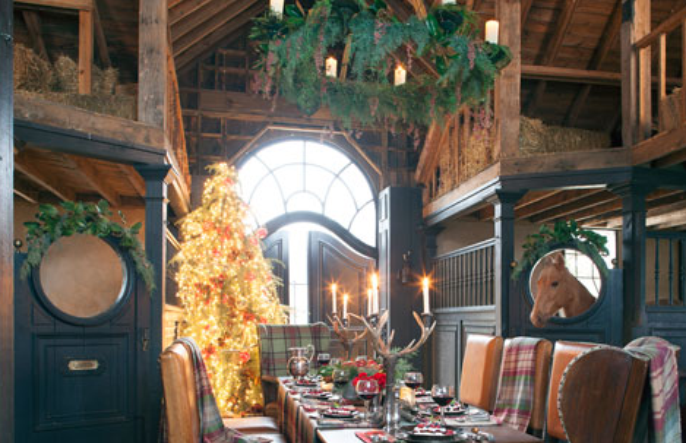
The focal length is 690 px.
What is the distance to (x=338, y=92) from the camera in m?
3.91

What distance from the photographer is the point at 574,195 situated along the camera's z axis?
795 cm

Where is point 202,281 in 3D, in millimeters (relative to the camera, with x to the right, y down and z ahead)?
(-1426, 613, 7070)

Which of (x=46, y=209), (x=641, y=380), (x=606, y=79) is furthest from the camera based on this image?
(x=606, y=79)

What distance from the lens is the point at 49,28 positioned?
7863 millimetres

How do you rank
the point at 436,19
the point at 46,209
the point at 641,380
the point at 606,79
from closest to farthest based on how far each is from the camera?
the point at 641,380
the point at 436,19
the point at 46,209
the point at 606,79

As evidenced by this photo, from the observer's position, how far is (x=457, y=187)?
799cm

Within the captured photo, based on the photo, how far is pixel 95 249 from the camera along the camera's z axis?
7.05 m

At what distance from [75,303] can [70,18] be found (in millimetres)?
3158

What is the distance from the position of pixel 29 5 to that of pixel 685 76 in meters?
5.47

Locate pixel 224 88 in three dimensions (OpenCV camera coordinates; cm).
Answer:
(-167, -188, 992)

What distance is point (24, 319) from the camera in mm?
4868

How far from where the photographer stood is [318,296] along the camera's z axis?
9.81 m

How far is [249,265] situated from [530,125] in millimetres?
3266

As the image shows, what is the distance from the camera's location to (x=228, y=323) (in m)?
7.13

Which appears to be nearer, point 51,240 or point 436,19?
point 436,19

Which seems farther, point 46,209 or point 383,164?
point 383,164

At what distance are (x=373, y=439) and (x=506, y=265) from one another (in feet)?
13.4

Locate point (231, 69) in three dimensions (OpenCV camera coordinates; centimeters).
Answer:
(-157, -216, 996)

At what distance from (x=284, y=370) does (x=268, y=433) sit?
5.59ft

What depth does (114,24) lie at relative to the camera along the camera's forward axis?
8146 millimetres

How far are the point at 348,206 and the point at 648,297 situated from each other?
5064 mm
